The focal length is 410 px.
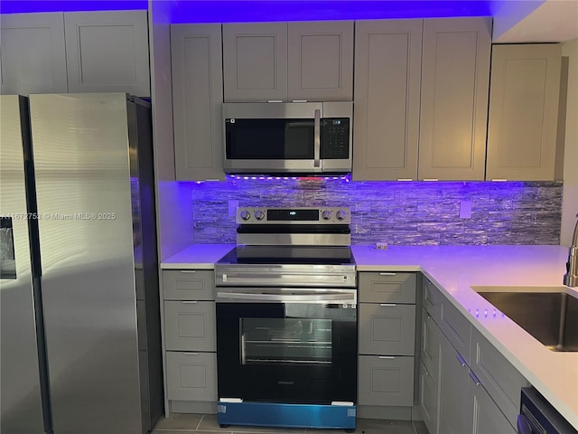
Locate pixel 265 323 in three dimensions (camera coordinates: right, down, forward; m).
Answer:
(-0.13, 0.59, 2.31)

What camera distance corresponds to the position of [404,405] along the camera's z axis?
2.35 m

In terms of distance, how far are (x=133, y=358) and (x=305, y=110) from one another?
65.8 inches

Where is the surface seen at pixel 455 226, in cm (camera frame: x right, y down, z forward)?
(113, 6, 281)

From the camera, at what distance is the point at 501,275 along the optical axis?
1.94 m

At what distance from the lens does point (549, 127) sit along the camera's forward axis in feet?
7.97

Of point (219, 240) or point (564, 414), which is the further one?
point (219, 240)

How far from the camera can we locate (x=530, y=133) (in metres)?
2.45

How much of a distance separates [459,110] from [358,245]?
106cm

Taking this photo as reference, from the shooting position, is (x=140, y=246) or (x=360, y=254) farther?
(x=360, y=254)

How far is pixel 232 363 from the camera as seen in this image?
7.69ft

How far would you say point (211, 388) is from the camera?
7.93ft

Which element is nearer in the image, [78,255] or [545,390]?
[545,390]

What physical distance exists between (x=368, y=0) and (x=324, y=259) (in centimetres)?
157

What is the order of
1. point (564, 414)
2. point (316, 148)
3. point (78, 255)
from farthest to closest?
point (316, 148), point (78, 255), point (564, 414)

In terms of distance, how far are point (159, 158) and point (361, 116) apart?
47.8 inches

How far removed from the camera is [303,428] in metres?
2.35

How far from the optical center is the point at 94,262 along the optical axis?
208 cm

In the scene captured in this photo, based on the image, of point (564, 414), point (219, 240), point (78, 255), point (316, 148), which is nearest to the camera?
point (564, 414)

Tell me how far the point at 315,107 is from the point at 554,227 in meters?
1.78

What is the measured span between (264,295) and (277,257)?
0.25m

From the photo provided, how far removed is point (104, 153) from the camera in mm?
2000

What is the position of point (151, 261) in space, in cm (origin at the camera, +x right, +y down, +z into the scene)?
(-76, 25, 229)
